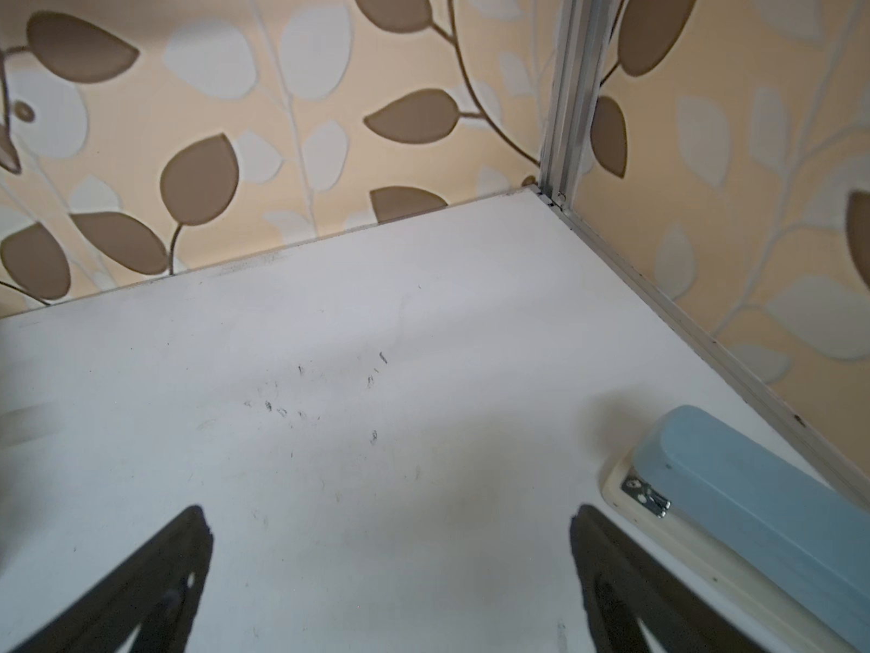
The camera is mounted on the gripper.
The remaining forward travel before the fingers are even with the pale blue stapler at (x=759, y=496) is 0.044 meters.
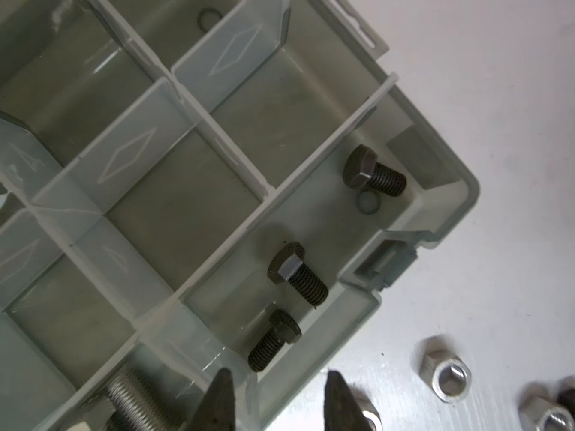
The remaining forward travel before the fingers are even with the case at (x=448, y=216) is 0.058 meters.
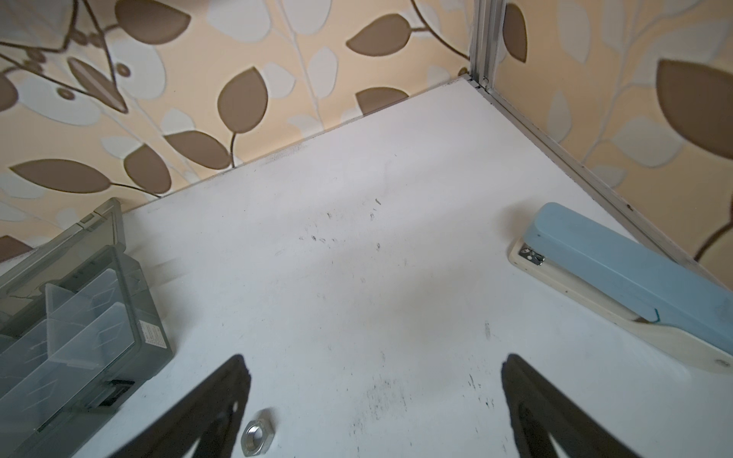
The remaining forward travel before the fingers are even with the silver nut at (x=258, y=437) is 0.065 meters.
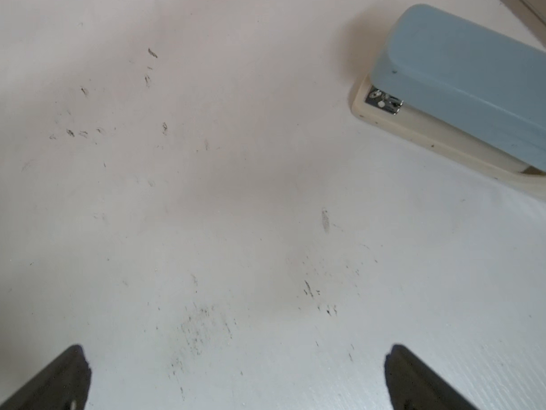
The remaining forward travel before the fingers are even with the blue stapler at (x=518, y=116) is 0.074 meters.
